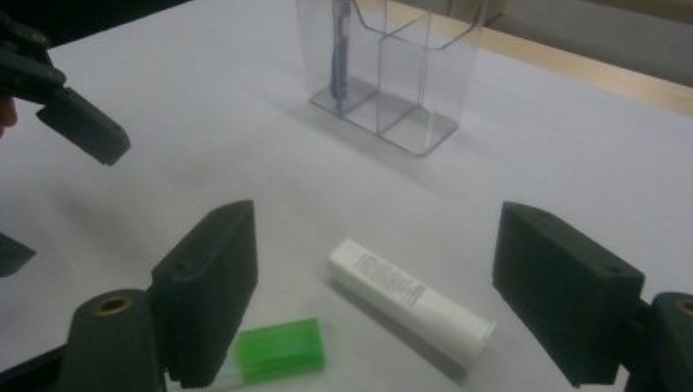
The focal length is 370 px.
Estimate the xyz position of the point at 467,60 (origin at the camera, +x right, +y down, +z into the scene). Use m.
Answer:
(0.083, -0.093, 0.257)

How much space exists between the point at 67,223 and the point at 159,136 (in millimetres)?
100

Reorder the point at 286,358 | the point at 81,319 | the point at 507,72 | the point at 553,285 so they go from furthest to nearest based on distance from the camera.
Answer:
the point at 507,72 > the point at 286,358 > the point at 553,285 > the point at 81,319

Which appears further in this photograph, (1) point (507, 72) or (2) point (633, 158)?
(1) point (507, 72)

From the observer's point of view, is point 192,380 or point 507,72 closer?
point 192,380

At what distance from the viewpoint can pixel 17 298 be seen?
0.695 ft

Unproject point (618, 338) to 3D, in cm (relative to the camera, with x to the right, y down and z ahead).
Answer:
(5.0, 2.6, 6.9)

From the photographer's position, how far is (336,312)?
0.202 meters

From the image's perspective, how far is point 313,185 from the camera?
26.8 cm

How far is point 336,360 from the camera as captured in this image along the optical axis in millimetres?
185

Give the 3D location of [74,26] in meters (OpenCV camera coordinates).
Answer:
(-0.556, -0.346, 0.749)

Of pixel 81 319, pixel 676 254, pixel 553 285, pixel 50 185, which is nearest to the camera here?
pixel 81 319

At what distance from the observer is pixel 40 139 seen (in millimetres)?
313

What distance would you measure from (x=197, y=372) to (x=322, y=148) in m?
0.239

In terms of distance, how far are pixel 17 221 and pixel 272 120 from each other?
0.645 feet

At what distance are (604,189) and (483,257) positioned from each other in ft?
0.368

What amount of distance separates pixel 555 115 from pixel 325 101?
0.196 meters

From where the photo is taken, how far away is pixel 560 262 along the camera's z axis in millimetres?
76

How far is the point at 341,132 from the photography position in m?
0.310

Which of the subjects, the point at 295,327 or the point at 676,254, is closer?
the point at 295,327

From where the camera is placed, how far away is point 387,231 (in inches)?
9.40

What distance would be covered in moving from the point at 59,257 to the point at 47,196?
6.6 cm

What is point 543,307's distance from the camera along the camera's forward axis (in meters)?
0.082
